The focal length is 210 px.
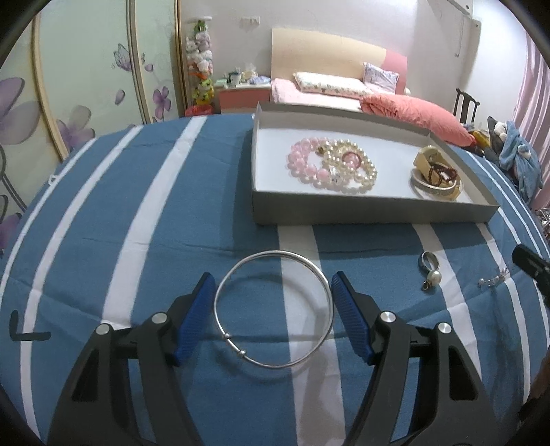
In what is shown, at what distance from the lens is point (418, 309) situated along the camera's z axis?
0.119 metres

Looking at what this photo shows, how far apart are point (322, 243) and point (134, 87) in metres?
1.481

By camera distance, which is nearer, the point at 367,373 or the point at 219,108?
the point at 367,373

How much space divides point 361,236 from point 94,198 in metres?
0.291

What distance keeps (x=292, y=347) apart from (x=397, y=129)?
0.362m

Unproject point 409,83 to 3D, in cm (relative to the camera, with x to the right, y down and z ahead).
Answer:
(157.4, -164.3, 167.0)

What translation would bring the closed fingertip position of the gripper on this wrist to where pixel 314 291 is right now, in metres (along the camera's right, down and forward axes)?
(0.026, 0.009, 0.001)

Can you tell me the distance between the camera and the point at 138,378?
0.082 meters

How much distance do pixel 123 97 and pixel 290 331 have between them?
1.393 metres

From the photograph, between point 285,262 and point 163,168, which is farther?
point 163,168

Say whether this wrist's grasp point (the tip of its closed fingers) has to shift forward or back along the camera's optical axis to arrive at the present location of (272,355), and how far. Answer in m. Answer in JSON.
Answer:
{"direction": "back", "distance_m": 0.027}

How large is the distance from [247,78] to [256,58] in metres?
0.266

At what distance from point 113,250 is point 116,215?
0.147 feet

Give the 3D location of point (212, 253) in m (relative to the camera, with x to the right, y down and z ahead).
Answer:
(-0.045, 0.021, 0.147)

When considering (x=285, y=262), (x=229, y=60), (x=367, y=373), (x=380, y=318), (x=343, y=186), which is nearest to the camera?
(x=380, y=318)

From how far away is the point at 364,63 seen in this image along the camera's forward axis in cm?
151.1

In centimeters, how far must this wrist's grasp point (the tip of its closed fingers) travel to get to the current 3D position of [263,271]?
1.2

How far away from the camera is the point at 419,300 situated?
0.124 metres

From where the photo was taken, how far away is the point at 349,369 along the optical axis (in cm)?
9.7

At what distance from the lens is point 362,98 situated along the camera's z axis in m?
1.252

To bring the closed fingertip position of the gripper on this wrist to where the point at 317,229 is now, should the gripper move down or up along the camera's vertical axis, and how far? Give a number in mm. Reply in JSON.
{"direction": "up", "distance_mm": 31}

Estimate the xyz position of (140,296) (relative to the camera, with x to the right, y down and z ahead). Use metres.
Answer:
(-0.093, 0.051, 0.119)

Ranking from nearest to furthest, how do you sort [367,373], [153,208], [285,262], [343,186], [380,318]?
[380,318] → [367,373] → [285,262] → [153,208] → [343,186]

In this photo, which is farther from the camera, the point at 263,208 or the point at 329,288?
the point at 263,208

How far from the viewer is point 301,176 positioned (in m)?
0.207

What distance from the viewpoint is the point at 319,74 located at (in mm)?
1591

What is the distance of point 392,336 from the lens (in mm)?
60
